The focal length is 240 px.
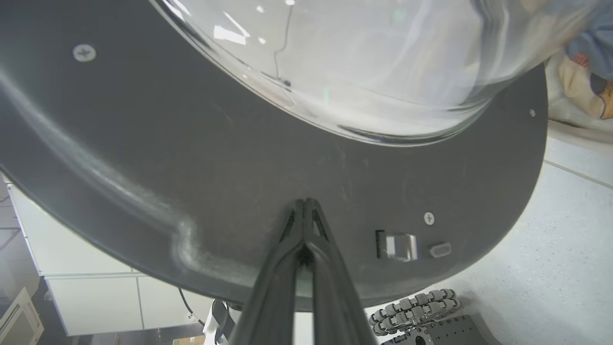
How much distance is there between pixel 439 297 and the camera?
72.1 centimetres

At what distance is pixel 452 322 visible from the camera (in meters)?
0.690

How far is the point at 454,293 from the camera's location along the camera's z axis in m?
0.746
